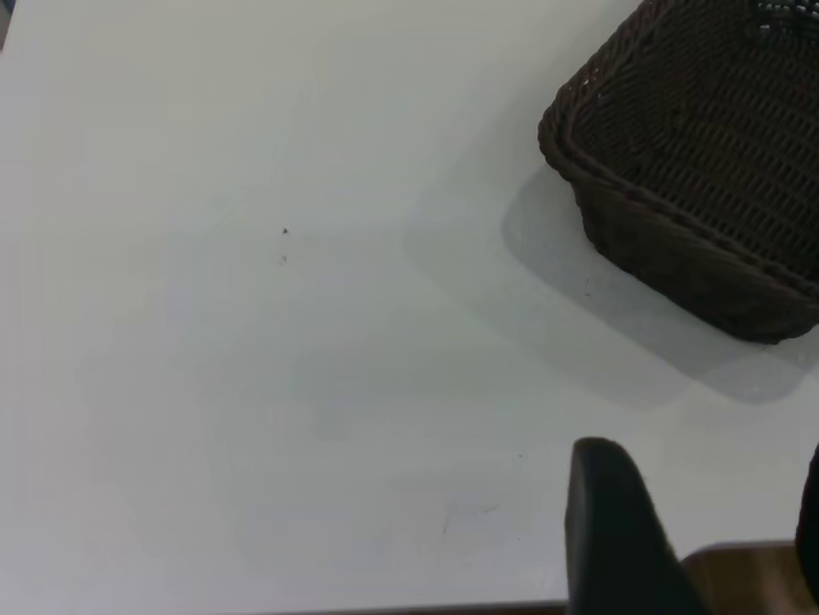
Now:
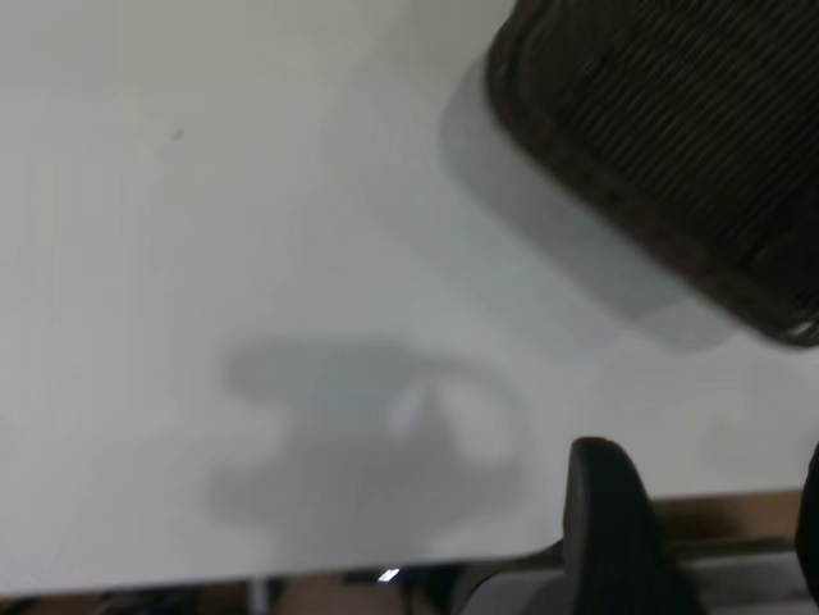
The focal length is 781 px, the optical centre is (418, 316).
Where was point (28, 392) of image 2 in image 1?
[131, 435]
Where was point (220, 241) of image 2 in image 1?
[314, 310]
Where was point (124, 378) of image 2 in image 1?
[219, 423]
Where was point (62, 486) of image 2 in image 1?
[148, 522]
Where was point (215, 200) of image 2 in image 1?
[311, 279]
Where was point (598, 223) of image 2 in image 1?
[651, 295]
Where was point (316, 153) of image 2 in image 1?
[398, 243]
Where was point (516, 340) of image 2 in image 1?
[584, 392]
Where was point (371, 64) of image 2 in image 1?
[445, 180]
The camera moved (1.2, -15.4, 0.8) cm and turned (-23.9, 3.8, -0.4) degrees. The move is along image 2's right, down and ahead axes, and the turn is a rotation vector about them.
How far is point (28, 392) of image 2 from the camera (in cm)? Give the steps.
Same point in image 1: (131, 435)
Lens distortion: small
Without the rotation = (131, 435) rotated by (23.9, -3.8, 0.4) degrees = (62, 99)
Disparity in y = 99 − 392 = -293 px
Pixels from centre = 99 − 316 = -217 px
Depth = (focal length × move down − pixels from centre × move ahead) / disparity = (781 × (-15.4) − (-217) × 0.8) / (-293) = (-12027.4 − (-173.6)) / (-293) = -11853.8 / (-293) = 40.5 cm
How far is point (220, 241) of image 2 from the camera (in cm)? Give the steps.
Same point in image 1: (314, 310)
Lens distortion: small
Without the rotation = (314, 310) rotated by (23.9, -3.8, 0.4) degrees = (248, -41)
Disparity in y = -41 − 241 = -282 px
Pixels from centre = -41 − 316 = -357 px
Depth = (focal length × move down − pixels from centre × move ahead) / disparity = (781 × (-15.4) − (-357) × 0.8) / (-282) = (-12027.4 − (-285.6)) / (-282) = -11741.8 / (-282) = 41.6 cm
